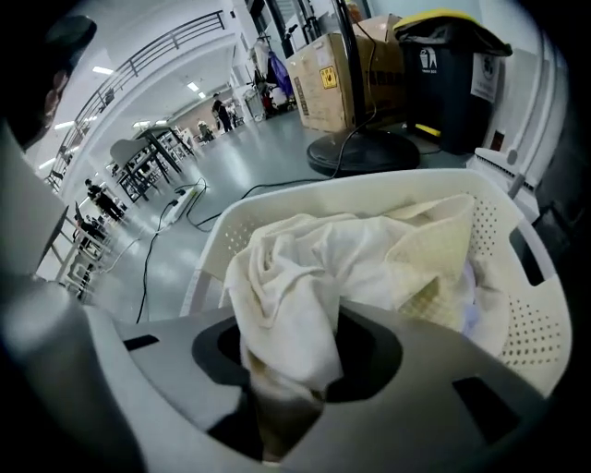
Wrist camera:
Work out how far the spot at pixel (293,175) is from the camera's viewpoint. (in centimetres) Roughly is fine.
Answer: 46 cm
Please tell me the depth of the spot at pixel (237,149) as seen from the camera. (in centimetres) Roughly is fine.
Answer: 102 cm
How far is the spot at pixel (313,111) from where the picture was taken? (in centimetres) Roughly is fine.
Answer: 68 cm
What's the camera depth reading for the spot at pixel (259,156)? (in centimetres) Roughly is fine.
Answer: 70 cm
